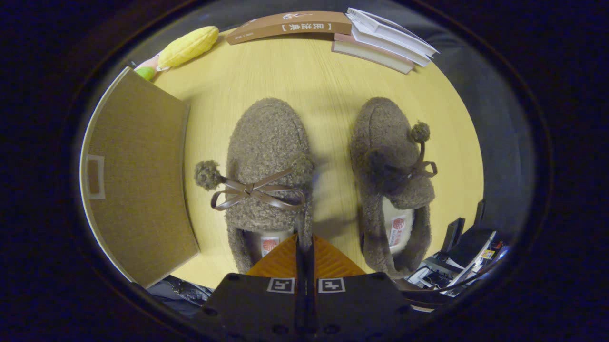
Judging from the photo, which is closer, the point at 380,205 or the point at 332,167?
the point at 380,205

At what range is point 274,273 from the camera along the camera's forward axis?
76mm

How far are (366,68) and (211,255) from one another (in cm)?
43.7

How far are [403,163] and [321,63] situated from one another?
227mm

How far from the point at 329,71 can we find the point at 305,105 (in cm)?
9.5

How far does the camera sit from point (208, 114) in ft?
0.581

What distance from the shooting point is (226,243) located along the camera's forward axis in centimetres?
17.2

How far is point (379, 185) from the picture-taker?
123 mm

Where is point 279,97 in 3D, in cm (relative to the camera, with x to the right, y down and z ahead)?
(-3.8, -12.6, 18.6)

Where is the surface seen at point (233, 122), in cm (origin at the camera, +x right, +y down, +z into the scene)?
(-9.9, -8.3, 17.9)

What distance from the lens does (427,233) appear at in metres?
0.123

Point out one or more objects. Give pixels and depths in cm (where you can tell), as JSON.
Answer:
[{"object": "storage box", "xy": [138, 175]}, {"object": "table", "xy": [323, 80], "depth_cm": 19.2}]

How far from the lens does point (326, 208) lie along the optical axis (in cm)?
18.4

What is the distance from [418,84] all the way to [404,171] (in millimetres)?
288

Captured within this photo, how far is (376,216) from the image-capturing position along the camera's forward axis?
131 mm

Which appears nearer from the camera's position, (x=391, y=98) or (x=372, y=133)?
(x=372, y=133)

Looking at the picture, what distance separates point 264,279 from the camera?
0.064m

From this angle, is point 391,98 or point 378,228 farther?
point 391,98
